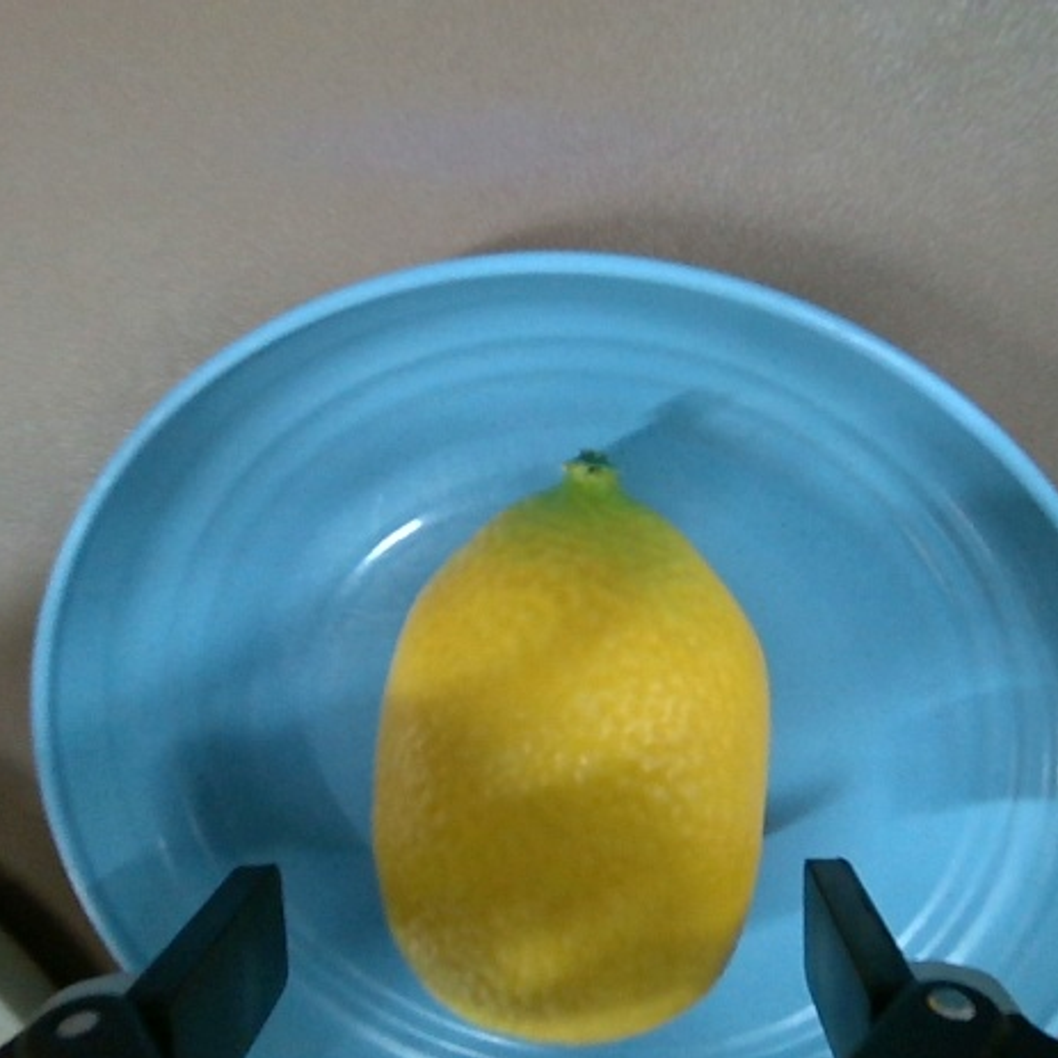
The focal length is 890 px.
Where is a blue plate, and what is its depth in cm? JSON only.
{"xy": [960, 718], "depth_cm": 16.1}
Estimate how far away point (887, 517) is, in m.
0.153
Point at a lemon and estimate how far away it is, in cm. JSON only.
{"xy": [570, 755], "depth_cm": 12.8}
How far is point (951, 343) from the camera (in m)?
0.150
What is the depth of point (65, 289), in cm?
16.6
